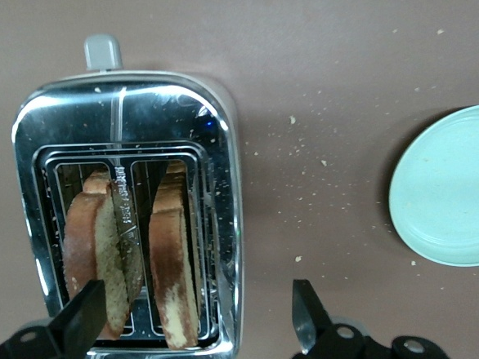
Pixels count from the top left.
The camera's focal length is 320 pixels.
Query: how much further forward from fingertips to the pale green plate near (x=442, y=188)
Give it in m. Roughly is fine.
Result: 0.22
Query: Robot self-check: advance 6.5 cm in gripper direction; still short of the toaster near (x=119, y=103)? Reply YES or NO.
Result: NO
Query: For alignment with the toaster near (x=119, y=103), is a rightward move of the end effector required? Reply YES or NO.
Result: NO
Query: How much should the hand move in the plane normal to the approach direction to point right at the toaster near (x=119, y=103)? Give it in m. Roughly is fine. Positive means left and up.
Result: [0.05, 0.10]
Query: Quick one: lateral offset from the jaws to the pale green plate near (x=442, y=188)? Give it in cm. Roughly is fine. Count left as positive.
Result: -28
